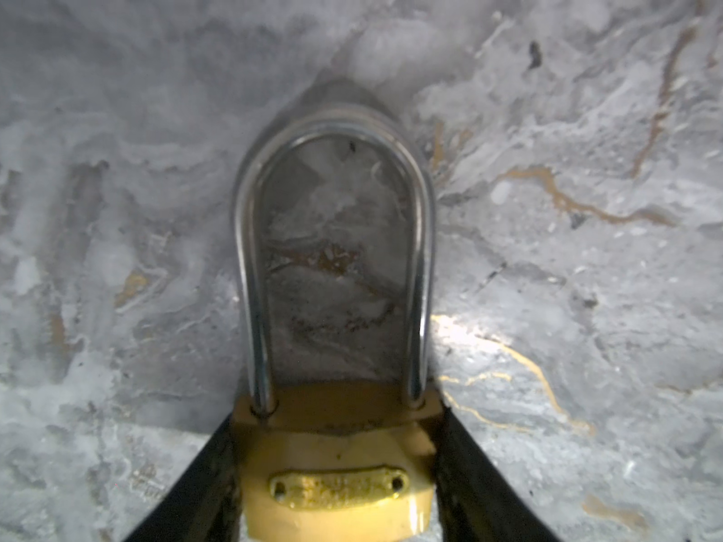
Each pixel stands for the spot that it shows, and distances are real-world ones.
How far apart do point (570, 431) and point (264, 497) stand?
9.6 cm

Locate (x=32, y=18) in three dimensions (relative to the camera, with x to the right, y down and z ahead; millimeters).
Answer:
(-68, -48, 55)

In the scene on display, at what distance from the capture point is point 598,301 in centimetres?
8.8

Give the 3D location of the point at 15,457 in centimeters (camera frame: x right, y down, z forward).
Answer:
(-11.6, 5.9, 9.7)

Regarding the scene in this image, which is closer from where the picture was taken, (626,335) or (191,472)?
(191,472)

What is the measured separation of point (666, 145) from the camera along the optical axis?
0.074 metres

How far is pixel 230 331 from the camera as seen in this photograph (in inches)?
3.32

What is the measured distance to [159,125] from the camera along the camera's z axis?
0.064 m

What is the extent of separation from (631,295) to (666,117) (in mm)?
42

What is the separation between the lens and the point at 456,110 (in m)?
0.067

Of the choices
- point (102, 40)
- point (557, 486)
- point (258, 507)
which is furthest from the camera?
point (557, 486)

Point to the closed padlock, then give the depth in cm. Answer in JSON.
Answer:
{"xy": [327, 450], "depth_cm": 7.9}

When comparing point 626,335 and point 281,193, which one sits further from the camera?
point 626,335

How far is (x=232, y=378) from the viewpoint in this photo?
0.296ft

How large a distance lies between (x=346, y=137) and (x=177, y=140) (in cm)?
3.9

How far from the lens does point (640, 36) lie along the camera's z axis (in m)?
0.065

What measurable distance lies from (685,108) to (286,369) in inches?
4.47

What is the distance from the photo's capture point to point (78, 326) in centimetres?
8.1
